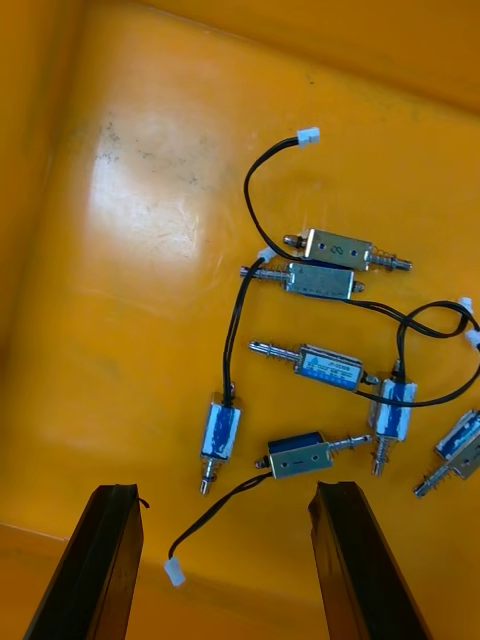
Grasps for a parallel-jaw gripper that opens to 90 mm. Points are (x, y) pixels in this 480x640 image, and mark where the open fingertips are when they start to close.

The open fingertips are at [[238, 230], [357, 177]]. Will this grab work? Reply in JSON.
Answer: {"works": false, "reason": "slips"}

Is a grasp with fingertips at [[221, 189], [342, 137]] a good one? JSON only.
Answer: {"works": true}

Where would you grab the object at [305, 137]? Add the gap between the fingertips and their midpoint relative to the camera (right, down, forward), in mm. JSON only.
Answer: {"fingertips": [[262, 133], [284, 193]], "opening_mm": 28, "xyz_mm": [19, -66, 177]}

